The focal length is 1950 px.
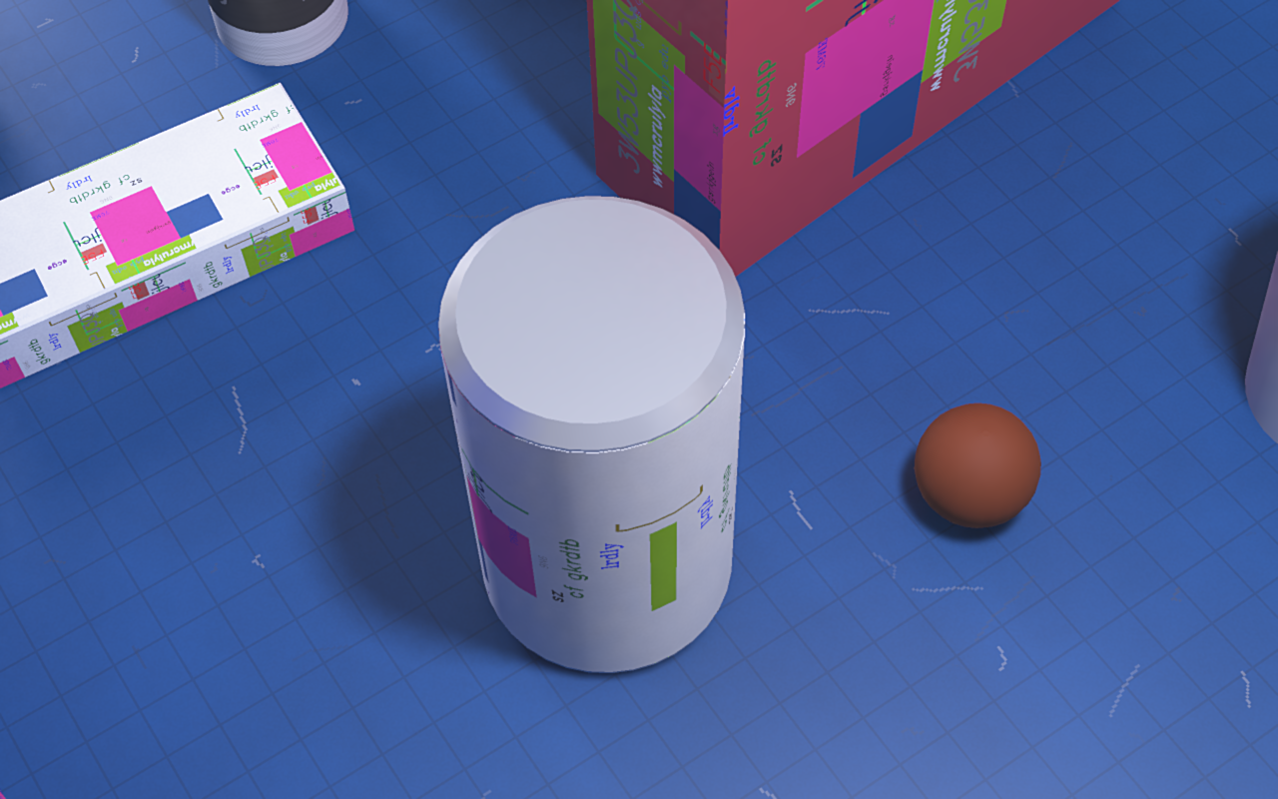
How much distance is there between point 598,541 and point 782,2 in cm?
14.4

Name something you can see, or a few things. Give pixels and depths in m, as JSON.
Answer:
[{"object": "can", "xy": [598, 425], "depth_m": 0.402}]

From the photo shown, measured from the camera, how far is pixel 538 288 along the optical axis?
420 millimetres

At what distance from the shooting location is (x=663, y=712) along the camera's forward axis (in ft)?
1.636

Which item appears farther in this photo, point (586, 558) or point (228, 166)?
point (228, 166)

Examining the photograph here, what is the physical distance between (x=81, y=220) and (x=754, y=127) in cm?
19.5

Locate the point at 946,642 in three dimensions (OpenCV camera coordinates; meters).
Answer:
(0.080, 0.063, 0.508)

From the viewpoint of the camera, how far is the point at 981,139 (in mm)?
595

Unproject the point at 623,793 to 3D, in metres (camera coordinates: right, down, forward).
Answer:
(-0.004, 0.098, 0.488)

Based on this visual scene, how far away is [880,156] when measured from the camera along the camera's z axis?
1.903 ft

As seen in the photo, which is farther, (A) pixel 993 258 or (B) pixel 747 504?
(A) pixel 993 258

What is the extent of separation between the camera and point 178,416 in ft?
1.796

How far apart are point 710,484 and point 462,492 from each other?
0.370ft

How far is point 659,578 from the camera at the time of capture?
461 millimetres

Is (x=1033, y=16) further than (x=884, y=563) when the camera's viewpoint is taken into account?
Yes

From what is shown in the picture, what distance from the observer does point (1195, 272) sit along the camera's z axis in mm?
568

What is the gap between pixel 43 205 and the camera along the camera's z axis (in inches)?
22.04

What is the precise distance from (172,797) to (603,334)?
175mm
